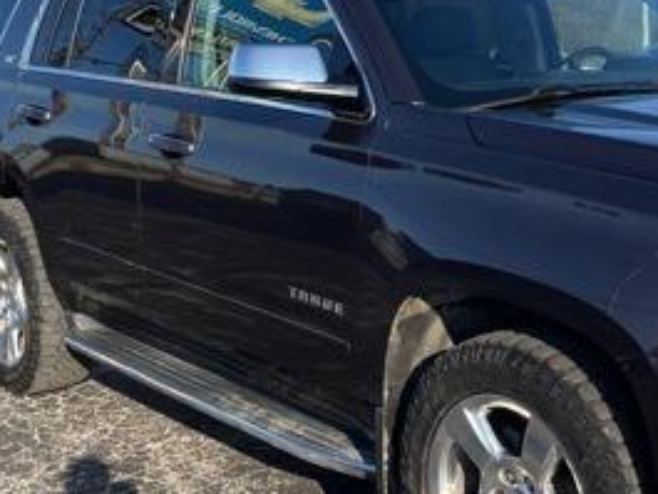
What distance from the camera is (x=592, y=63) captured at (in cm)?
405

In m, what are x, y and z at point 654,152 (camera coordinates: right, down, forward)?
(0.76, -0.22, 3.01)

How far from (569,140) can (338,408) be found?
1.19 meters

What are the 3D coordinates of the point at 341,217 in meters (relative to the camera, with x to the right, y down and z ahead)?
(0.04, -0.08, 3.73)

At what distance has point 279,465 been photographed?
4.90 m

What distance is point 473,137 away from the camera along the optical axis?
11.2 feet

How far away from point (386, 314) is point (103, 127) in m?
1.80

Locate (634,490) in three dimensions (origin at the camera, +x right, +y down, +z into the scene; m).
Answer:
(0.69, 0.55, 2.88)

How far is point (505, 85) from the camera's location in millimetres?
3781

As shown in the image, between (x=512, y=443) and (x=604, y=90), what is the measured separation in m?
1.15

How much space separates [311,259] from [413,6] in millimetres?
833

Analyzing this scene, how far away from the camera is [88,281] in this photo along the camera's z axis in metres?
5.25

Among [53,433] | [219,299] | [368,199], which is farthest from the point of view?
[53,433]

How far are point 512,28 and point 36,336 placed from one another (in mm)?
2605

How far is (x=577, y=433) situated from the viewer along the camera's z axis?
297 centimetres

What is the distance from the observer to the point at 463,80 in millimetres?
3771

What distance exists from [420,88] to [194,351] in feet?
4.79

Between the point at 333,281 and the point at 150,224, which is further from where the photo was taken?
the point at 150,224

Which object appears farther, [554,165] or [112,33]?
[112,33]

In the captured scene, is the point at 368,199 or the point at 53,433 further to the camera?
the point at 53,433

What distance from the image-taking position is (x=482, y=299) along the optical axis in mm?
3299

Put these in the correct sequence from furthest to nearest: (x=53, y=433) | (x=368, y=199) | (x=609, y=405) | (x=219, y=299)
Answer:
(x=53, y=433) → (x=219, y=299) → (x=368, y=199) → (x=609, y=405)

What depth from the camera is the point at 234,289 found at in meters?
4.26
